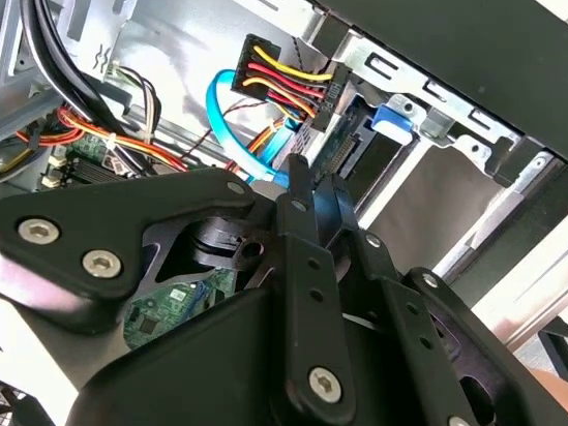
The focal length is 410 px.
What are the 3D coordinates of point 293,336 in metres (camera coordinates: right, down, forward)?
(0.002, 0.021, 0.071)

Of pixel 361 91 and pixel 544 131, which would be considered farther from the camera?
pixel 361 91

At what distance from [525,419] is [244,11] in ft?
0.937

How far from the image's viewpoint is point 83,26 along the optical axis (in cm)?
23.7

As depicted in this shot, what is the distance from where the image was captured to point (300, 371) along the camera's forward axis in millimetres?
65

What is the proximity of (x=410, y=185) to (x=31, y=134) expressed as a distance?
265 mm

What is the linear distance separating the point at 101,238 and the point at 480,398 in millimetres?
93

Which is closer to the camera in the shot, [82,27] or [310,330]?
[310,330]

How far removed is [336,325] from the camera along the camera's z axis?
0.257ft

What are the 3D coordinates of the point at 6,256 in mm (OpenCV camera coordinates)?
(-44, 7, 64)

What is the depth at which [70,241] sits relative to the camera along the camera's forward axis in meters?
0.071

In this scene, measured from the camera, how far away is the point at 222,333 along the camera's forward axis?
0.074 m

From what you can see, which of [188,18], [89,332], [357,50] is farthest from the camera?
[188,18]

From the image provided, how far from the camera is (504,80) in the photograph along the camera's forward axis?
5.67 inches

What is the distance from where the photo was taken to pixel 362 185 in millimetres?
189

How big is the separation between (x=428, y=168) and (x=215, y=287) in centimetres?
21.0

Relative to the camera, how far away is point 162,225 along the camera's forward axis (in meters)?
0.089

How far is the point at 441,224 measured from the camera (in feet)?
0.758

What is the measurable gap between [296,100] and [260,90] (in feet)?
0.076

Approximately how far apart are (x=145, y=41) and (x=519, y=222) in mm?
270

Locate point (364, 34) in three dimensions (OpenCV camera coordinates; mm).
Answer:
(28, -62, 141)

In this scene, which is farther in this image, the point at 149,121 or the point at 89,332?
the point at 149,121

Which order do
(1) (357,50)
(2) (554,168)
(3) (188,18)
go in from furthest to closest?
(3) (188,18)
(2) (554,168)
(1) (357,50)
